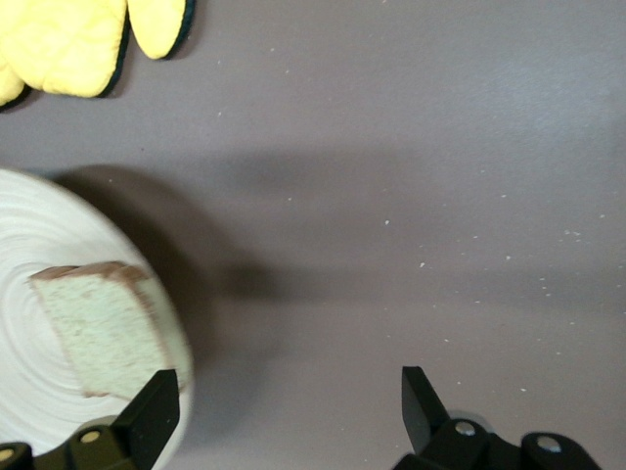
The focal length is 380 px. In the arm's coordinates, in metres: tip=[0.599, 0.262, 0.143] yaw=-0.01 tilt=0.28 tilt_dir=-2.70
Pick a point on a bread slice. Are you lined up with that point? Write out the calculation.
Bread slice: pixel (111, 313)
Spot straight below the gripper: (344, 271)
Error right in the picture ≈ -0.146 m
Error up in the picture ≈ -0.014 m
Picture right, in the arm's axes = (cos(yaw), sin(yaw)) = (cos(-0.01), sin(-0.01)) = (1.000, -0.010)
Picture up, in the arm's axes = (-sin(yaw), cos(yaw)) = (0.010, 1.000)
Move = error right × picture right + error up × picture up = -0.146 × (1.000, -0.010) + (-0.014) × (0.010, 1.000) = (-0.146, -0.013) m
New position = tip + move = (0.599, 0.262) + (-0.146, -0.013) = (0.453, 0.249) m
Length of the move = √((-0.146)² + (-0.013)²) = 0.147 m
Lined up (within 0.02 m)? 0.147 ≥ 0.02, so no
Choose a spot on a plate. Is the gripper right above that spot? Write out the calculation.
Plate: pixel (49, 227)
Spot straight below the gripper: (344, 271)
Error right in the picture ≈ -0.235 m
Error up in the picture ≈ 0.034 m
Picture right, in the arm's axes = (cos(yaw), sin(yaw)) = (cos(-0.01), sin(-0.01)) = (1.000, -0.010)
Picture up, in the arm's axes = (-sin(yaw), cos(yaw)) = (0.010, 1.000)
Move = error right × picture right + error up × picture up = -0.235 × (1.000, -0.010) + 0.034 × (0.010, 1.000) = (-0.235, 0.036) m
New position = tip + move = (0.599, 0.262) + (-0.235, 0.036) = (0.364, 0.298) m
Length of the move = √((-0.235)² + 0.036²) = 0.238 m
Lined up (within 0.02 m)? 0.238 ≥ 0.02, so no
